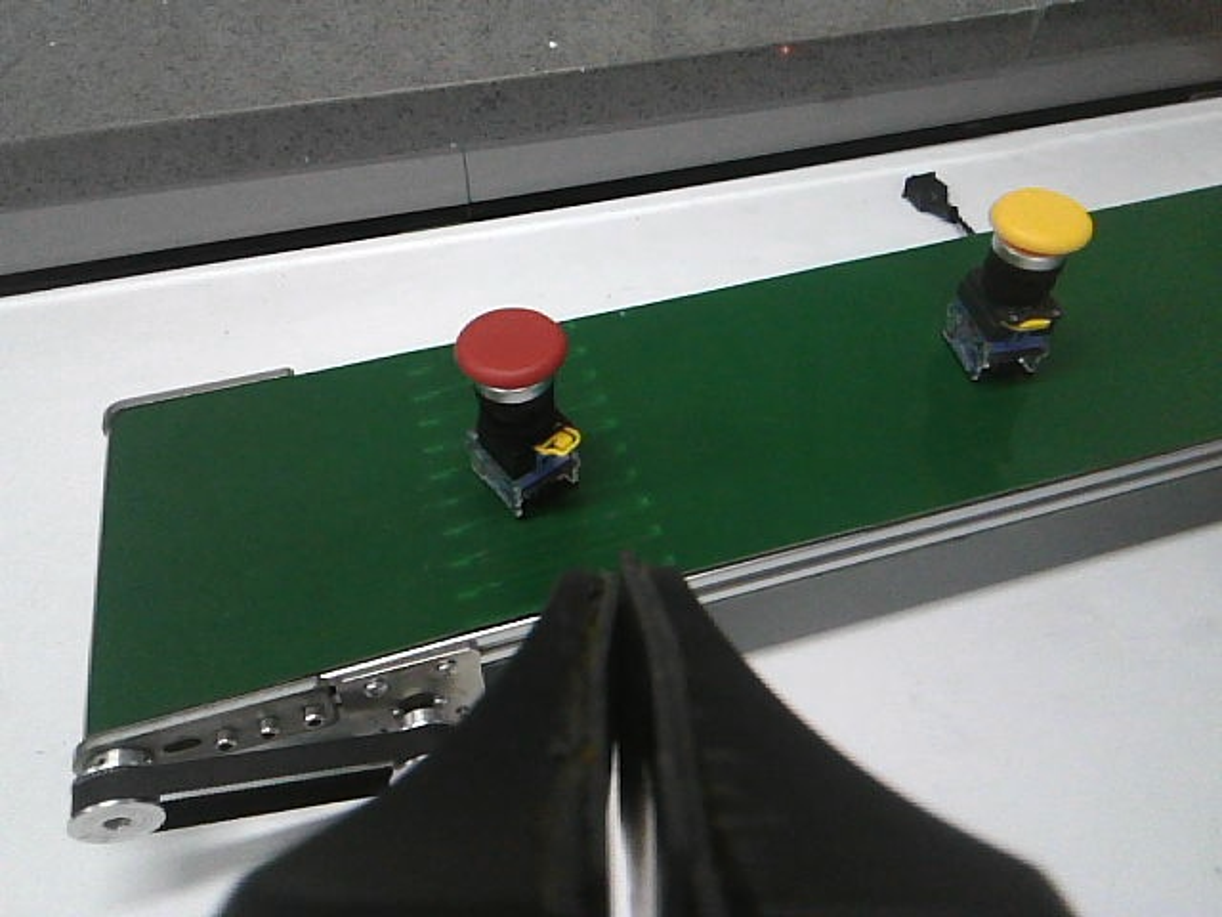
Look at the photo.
Suppose a detector swapped the horizontal pixel positions of the red button at (510, 348) and the yellow button at (1041, 220), with x growing rightward. Would the x-value it gives the red button at (510, 348) be too small or too large?
Answer: Too large.
Should a centred tool travel away from or towards the right side of the frame to grab the yellow button at (1041, 220)?
Answer: Towards.
